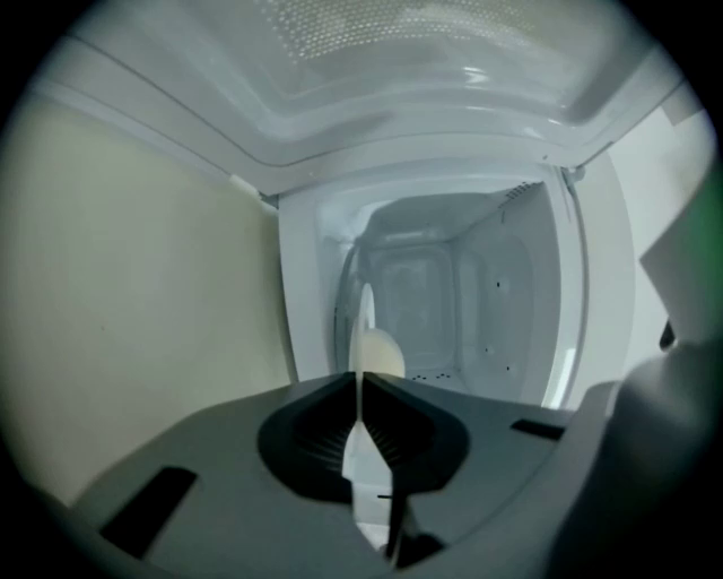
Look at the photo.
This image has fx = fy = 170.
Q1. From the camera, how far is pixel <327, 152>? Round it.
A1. 0.08 metres

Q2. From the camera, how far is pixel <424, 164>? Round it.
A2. 0.09 metres

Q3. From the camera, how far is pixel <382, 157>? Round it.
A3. 0.08 metres

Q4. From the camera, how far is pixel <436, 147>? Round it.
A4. 0.07 metres

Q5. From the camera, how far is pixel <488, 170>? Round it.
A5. 0.08 metres

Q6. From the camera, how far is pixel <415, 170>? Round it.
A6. 0.09 metres

